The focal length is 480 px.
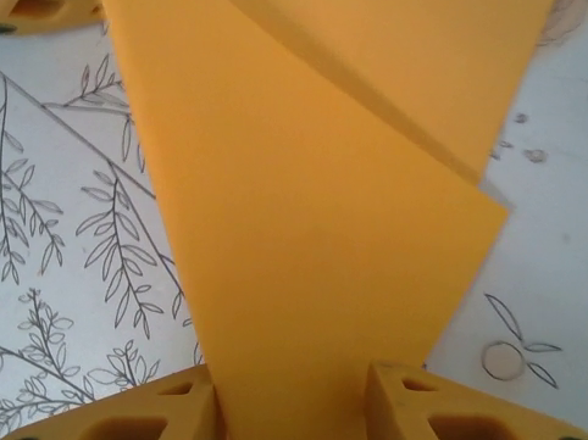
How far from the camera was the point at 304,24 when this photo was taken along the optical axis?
10.0 cm

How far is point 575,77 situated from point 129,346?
0.119m

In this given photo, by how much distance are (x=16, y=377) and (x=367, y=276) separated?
0.282 feet

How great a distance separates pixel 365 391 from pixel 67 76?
0.105 meters

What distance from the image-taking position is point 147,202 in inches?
4.54

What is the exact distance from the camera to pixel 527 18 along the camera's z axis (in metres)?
0.108

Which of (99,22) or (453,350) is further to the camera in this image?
(99,22)

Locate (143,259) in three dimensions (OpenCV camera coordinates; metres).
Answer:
(-0.036, 0.009, 0.113)

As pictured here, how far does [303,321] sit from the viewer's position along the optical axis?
9.1cm

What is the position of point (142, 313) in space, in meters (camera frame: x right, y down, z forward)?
(-0.035, 0.022, 0.112)

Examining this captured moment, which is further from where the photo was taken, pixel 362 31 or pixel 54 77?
pixel 54 77

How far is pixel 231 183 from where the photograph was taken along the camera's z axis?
0.289 feet

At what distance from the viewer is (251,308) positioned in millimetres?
89

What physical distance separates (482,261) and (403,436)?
5.1cm

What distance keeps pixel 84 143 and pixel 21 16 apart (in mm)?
31

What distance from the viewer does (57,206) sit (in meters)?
0.118

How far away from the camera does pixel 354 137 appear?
94 millimetres

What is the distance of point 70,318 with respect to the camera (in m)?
0.113

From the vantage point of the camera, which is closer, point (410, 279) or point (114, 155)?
point (410, 279)

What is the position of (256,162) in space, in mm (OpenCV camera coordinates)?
(-7, -11, 89)
